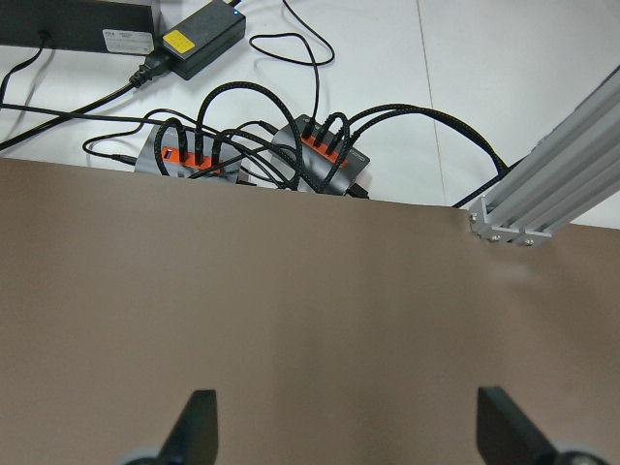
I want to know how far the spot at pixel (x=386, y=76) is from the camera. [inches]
22.6 inches
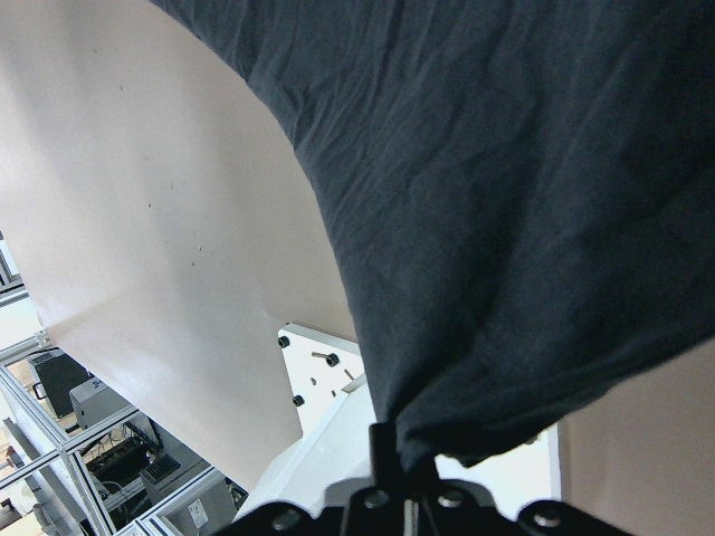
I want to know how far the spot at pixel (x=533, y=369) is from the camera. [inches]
6.5 inches
